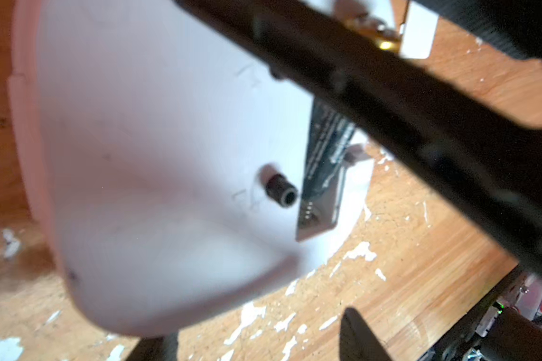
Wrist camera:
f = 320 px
Aligning the claw with the battery seen at x=327, y=148 in the gripper's frame takes 1.7cm to the right and 5.2cm up.
To be aimed dead at the little black knob seen at x=280, y=193, I should move in my camera view up.
The side-to-side move that centers the gripper on the little black knob seen at x=280, y=193 is 0.5cm to the right.
In the gripper's forward direction, the gap from the tips to the battery seen at x=327, y=148 measures 0.8cm.
